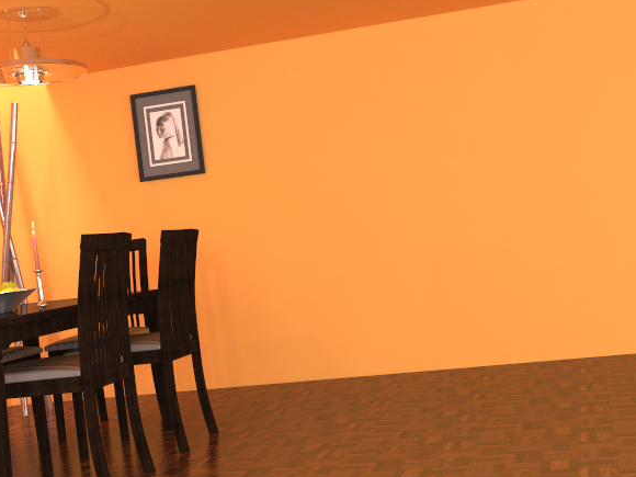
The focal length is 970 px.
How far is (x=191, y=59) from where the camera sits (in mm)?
5020

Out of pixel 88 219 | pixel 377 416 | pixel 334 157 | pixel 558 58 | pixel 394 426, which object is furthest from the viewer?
pixel 88 219

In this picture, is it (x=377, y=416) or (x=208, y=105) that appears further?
(x=208, y=105)

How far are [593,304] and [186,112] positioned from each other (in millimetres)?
2243

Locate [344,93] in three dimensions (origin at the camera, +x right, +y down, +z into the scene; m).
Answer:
(0.13, -0.72, 4.81)

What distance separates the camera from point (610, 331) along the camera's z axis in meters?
4.51

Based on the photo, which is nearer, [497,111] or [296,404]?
[296,404]

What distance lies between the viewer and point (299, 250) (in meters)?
4.90

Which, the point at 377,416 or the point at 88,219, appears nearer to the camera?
the point at 377,416

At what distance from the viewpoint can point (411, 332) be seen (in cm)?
476

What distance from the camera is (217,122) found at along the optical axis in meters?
4.99

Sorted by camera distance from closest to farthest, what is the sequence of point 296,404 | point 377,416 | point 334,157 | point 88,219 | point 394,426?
point 394,426 < point 377,416 < point 296,404 < point 334,157 < point 88,219

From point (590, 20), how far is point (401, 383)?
6.25ft

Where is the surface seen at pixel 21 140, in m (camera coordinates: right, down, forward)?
(-1.59, -0.53, 5.29)

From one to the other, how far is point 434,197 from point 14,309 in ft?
6.76

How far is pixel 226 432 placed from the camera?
378cm

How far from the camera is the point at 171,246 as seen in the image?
3575mm

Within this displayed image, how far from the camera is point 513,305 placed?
4.63 metres

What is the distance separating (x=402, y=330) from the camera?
4772mm

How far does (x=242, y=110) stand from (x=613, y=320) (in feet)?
6.87

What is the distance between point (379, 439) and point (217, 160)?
2128 millimetres

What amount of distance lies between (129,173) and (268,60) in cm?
95

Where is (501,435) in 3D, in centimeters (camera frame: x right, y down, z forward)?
(59, 64, 313)
